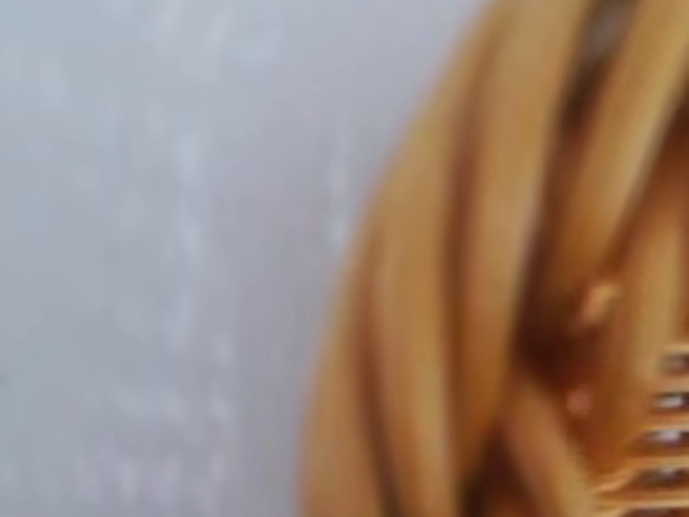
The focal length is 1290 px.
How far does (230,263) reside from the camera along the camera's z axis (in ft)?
0.522

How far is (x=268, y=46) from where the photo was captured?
0.151 meters

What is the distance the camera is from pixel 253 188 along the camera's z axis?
0.513 ft

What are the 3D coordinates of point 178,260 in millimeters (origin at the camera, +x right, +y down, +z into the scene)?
(-20, 0, 157)

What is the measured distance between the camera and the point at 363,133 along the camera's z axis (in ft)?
0.514

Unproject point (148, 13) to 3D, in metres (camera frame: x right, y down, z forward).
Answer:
(-0.021, -0.027, 0.147)

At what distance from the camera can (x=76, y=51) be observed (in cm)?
14.6

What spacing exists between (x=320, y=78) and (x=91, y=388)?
0.154ft

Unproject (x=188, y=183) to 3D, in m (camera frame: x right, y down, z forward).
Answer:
(-0.018, -0.009, 0.154)

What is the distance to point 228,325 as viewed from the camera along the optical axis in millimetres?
162

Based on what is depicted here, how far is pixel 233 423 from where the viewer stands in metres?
0.167

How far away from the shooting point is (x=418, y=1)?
0.153 m

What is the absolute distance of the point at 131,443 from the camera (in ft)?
0.538
